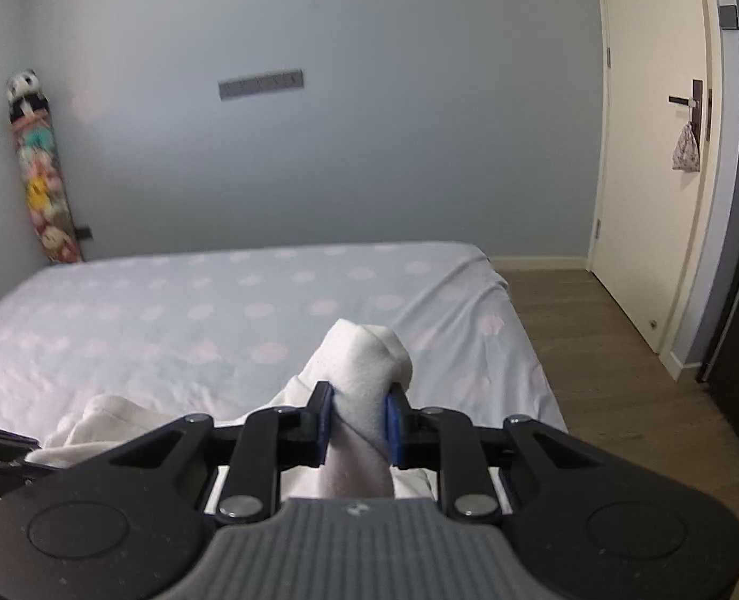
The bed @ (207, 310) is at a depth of 3.1 ft.
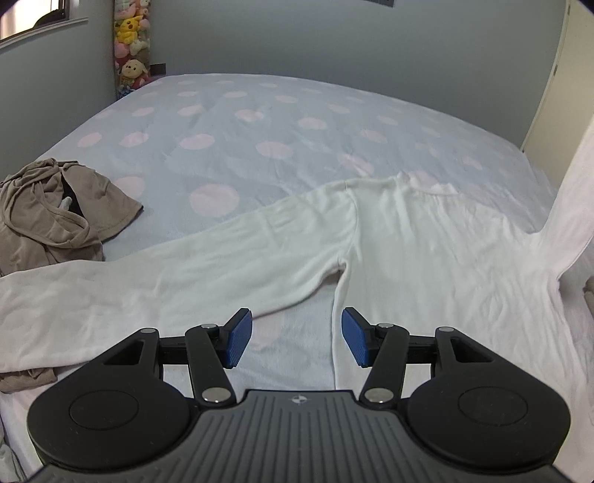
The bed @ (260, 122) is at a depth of 1.9 ft.
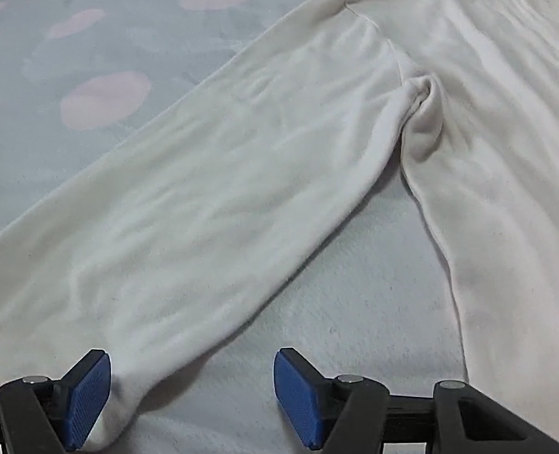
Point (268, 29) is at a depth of 1.1 ft.
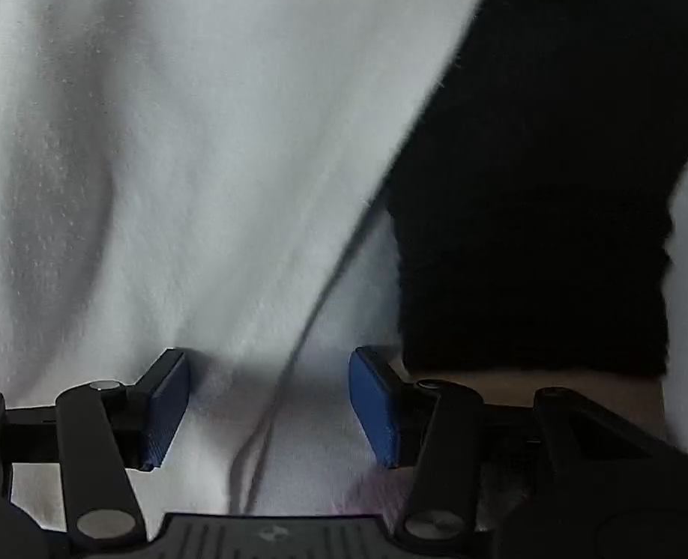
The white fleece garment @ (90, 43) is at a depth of 0.4 ft.
